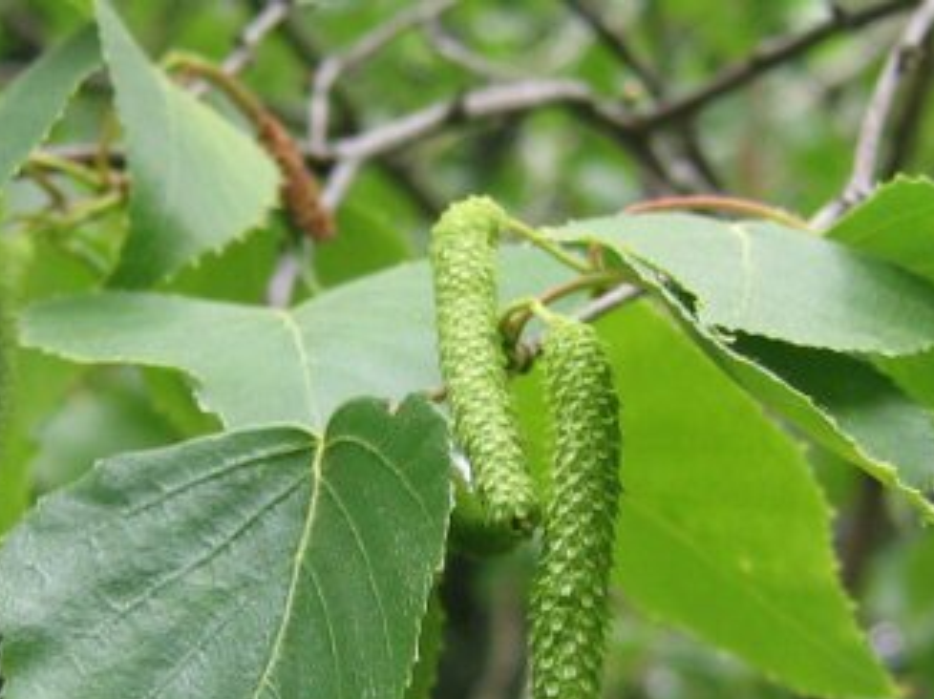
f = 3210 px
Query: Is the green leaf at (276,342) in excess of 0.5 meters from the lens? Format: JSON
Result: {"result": false}
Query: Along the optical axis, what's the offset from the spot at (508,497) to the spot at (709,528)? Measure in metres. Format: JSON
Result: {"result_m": 0.061}
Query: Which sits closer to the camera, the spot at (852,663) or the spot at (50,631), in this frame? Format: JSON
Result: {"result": "spot at (50,631)"}
